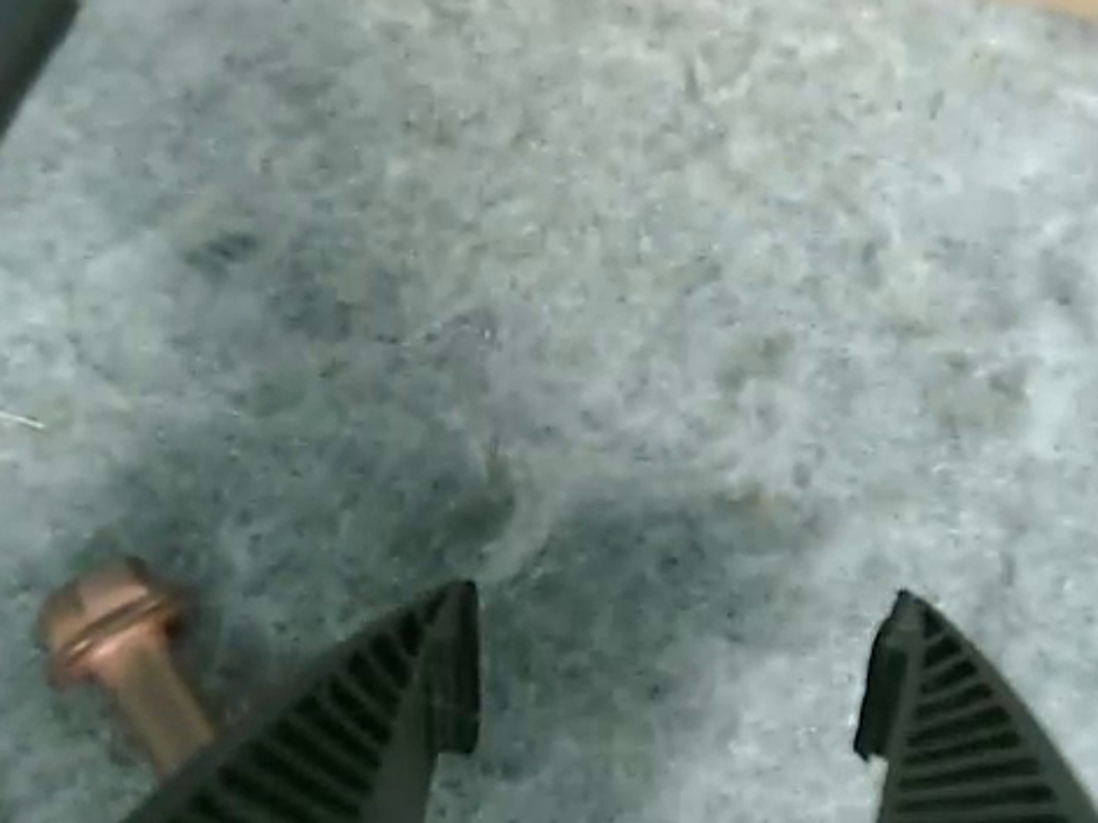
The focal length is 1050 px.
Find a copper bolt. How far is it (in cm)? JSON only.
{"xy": [103, 625], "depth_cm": 13.4}
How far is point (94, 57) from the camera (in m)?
0.174
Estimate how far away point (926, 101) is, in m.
0.174
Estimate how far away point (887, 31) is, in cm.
17.8
